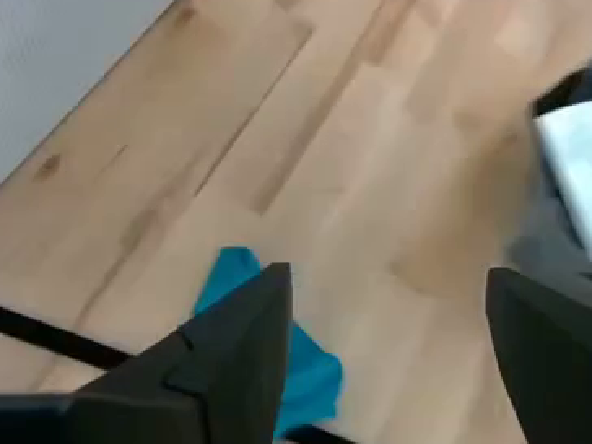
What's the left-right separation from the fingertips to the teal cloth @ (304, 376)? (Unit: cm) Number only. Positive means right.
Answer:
-3.4
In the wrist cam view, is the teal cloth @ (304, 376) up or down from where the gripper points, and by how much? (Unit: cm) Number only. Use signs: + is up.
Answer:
-15.6
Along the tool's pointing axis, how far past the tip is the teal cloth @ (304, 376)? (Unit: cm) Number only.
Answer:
16.5
